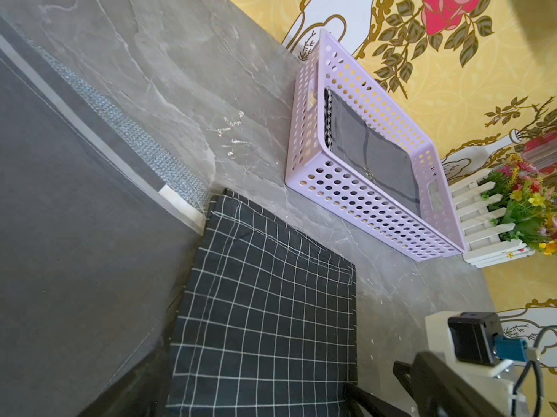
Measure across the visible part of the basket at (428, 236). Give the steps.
Physical size: about 35.6 cm
Edges: (294, 94), (448, 256)
Apparent size = sqrt((448 - 294)^2 + (256 - 94)^2) = 224 px
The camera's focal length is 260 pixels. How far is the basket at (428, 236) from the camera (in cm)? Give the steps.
Depth = focal length * physical size / apparent size = 260 * 35.6 / 224 = 41.3 cm
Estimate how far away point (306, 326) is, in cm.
26.6
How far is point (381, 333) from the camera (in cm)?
34.1
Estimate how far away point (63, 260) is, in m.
0.169
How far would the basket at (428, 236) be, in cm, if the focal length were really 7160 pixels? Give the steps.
Depth = focal length * physical size / apparent size = 7160 * 35.6 / 224 = 1137.9 cm
